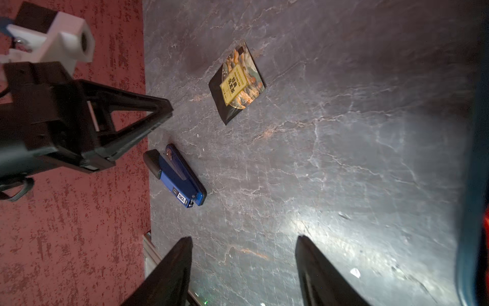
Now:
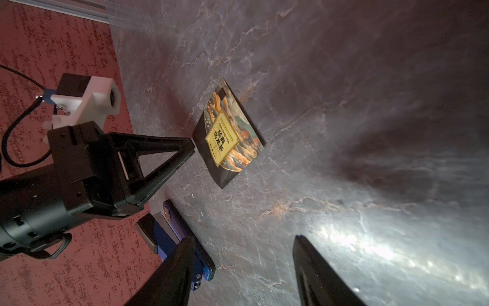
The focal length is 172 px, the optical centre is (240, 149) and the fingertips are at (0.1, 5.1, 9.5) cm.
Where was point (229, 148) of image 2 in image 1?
[239, 90]
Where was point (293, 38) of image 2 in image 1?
[295, 17]
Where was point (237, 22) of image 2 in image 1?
[261, 2]
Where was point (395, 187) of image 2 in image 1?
[334, 107]
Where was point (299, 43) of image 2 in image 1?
[298, 21]
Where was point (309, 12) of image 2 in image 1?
[306, 3]
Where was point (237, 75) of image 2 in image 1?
[254, 38]
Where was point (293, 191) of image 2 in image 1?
[278, 118]
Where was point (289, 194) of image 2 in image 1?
[276, 121]
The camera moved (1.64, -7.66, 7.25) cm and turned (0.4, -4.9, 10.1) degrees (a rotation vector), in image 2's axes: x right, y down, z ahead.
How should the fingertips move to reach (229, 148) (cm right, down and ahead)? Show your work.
Match in image 1: (239, 90)
Lens distortion: small, but non-square pixels can throw off triangulation
Estimated depth ≈ 17.5 cm
Right of the camera = (x - centre x) · depth / focal length = (229 - 240) · 17.5 / 172 = -1.1 cm
Down from the camera = (y - centre y) · depth / focal length = (148 - 149) · 17.5 / 172 = -0.1 cm
From the fingertips = (right, down, depth) - fingertips = (-1.1, -0.1, 17.5) - (0.1, 5.1, 9.5) = (-1.2, -5.2, 8.0) cm
Is that point where the fingertips would close? no
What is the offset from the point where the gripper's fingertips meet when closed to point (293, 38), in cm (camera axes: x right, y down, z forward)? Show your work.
Match in image 1: (295, 17)
Lens distortion: small, but non-square pixels can throw off triangulation
Estimated depth ≈ 11.6 cm
Right of the camera ≈ 3.6 cm
Down from the camera ≈ -7.0 cm
From the fingertips = (right, down, depth) - fingertips = (3.6, -7.0, 11.6) - (0.1, 5.1, 9.5) = (3.5, -12.1, 2.1) cm
Is that point where the fingertips would close? no
